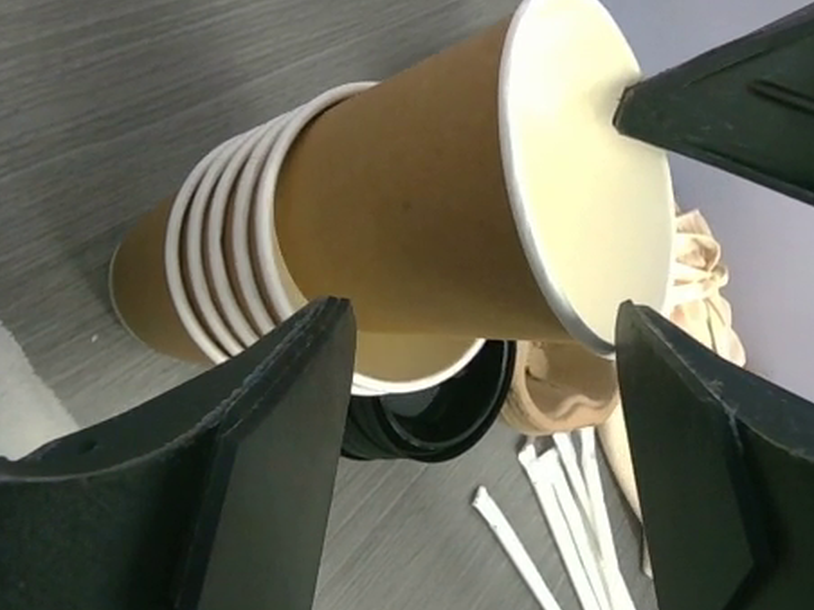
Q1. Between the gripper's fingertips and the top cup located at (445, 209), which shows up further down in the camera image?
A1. the gripper's fingertips

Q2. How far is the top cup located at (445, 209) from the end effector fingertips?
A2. roughly 2.5 centimeters

